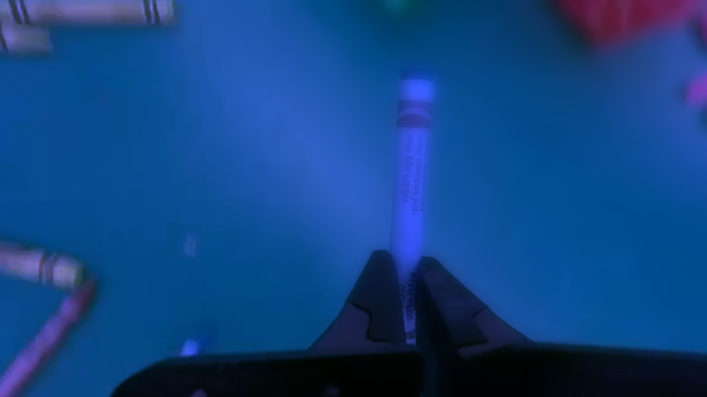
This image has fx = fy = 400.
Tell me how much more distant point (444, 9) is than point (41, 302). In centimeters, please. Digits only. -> 7.7
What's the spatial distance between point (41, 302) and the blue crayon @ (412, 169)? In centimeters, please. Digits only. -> 22.9
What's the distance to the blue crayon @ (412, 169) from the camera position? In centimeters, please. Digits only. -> 10.0
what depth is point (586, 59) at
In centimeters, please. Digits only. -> 31.0
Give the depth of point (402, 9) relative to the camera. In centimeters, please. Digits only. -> 27.9
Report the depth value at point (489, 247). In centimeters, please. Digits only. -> 26.8
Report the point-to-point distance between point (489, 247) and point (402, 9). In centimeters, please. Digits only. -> 17.5
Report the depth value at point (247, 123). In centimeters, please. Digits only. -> 25.9
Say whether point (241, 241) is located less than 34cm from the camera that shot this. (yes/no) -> yes
